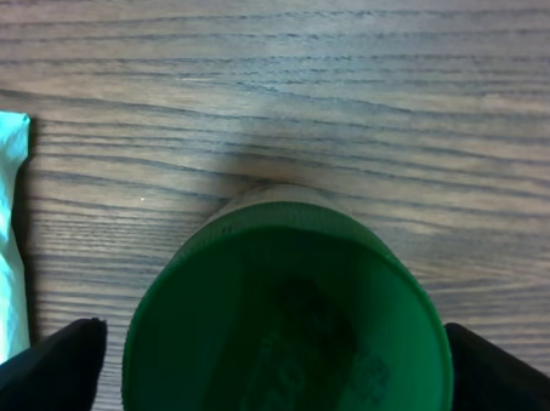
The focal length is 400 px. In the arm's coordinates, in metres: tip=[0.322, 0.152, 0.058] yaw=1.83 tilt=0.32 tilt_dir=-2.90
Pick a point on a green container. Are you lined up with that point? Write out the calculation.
Green container: pixel (287, 327)
Going straight down, the gripper lands at: (270, 341)
Offset right in the picture ≈ 0.003 m
Offset up in the picture ≈ 0.015 m
Picture right, in the arm's axes = (cos(yaw), sin(yaw)) = (cos(1.83), sin(1.83)) = (-0.256, 0.967)
Picture up, in the arm's axes = (-sin(yaw), cos(yaw)) = (-0.967, -0.256)
Move = offset right · picture right + offset up · picture up = 0.003 · (-0.256, 0.967) + 0.015 · (-0.967, -0.256) = (-0.015, -0.001) m
Goal = tip + move = (0.322, 0.152) + (-0.015, -0.001) = (0.307, 0.151) m
Length of the move = √((-0.015)² + (-0.001)²) = 0.015 m
Lined up (within 0.02 m)? 0.015 < 0.02, so yes
